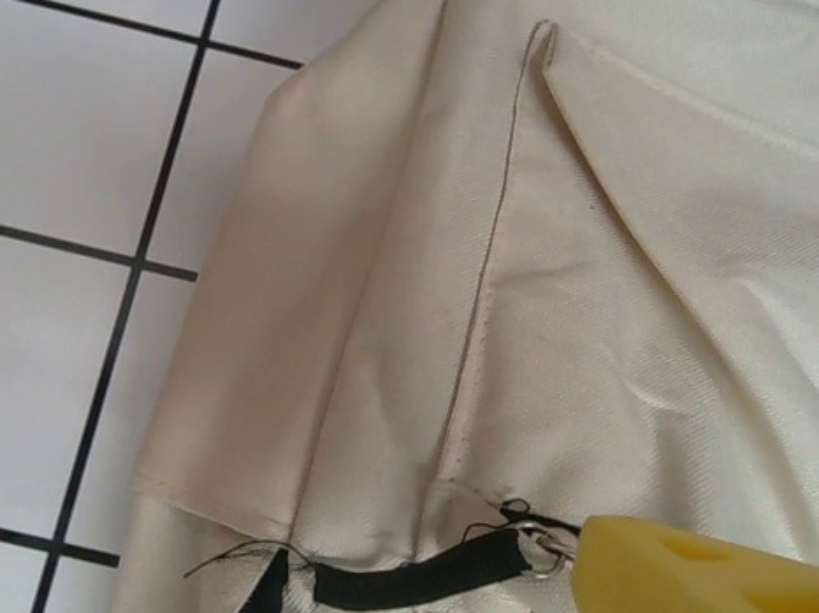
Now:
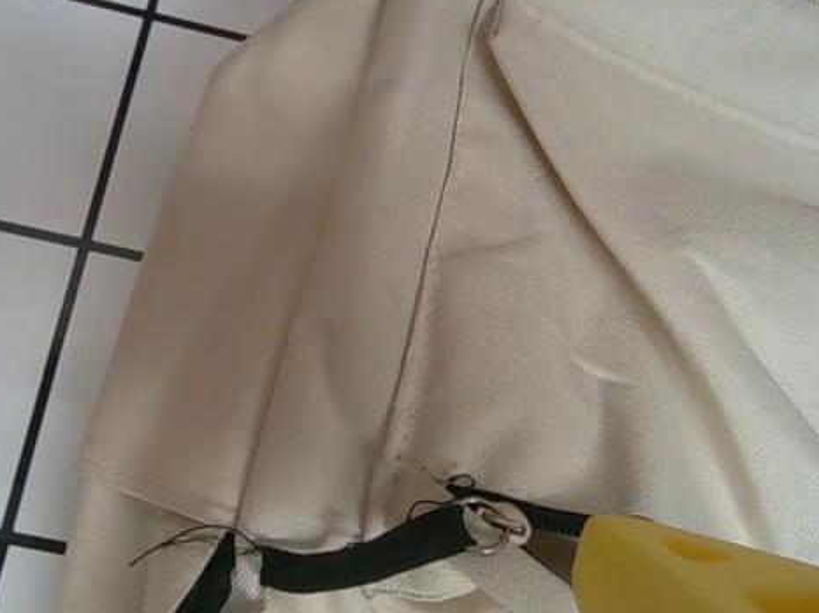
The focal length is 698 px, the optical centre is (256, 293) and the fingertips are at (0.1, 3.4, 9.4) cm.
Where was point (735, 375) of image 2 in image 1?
[794, 407]
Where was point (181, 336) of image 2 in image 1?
[237, 355]
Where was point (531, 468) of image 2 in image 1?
[586, 494]
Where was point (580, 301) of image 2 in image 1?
[634, 328]
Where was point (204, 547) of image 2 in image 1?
[258, 562]
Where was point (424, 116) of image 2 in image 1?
[478, 144]
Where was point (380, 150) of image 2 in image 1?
[434, 176]
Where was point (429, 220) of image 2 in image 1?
[483, 246]
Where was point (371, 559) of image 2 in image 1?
[424, 580]
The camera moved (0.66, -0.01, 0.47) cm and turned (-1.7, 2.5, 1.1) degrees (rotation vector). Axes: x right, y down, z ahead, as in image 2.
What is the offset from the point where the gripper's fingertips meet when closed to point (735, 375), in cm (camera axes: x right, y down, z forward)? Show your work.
In image 1: (794, 407)
Lens distortion: small
With the camera's turn undone = (794, 407) rotated by (1.7, -2.5, -1.1) degrees = (747, 373)
Parallax in x = 747 - 735 = 12 px
Pixels from centre = 747 - 256 = 491 px
Depth = (focal length * move right - pixels from centre * move ahead) / parallax = (698 * 0.66 - 491 * 0.47) / 12 = (460.68 - 230.77) / 12 = 229.91 / 12 = 19.2 cm
Right of the camera ~ 13.4 cm
Down from the camera ~ 2.3 cm
From the fingertips = (right, down, depth) - fingertips = (13.4, 2.3, 19.2) - (0.1, 3.4, 9.4) = (13.3, -1.1, 9.8) cm
Would the fingertips close on that exact spot? no
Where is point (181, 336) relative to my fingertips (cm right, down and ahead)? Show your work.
In image 1: (237, 355)
Lens distortion: small
With the camera's turn undone = (237, 355) rotated by (1.7, -2.5, -1.1) degrees = (208, 335)
Parallax in x = 208 - 181 = 27 px
Pixels from centre = 208 - 256 = -48 px
Depth = (focal length * move right - pixels from centre * move ahead) / parallax = (698 * 0.66 - (-48) * 0.47) / 27 = (460.68 - (-22.56)) / 27 = 483.24 / 27 = 17.9 cm
Right of the camera = (x - centre x) * depth / focal length = (181 - 256) * 17.9 / 698 = -1.9 cm
Down from the camera = (y - centre y) * depth / focal length = (336 - 293) * 17.9 / 698 = 1.1 cm
From the fingertips = (right, down, depth) - fingertips = (-1.9, 1.1, 17.9) - (0.1, 3.4, 9.4) = (-2.0, -2.3, 8.5) cm
Would the fingertips close on that exact spot? no
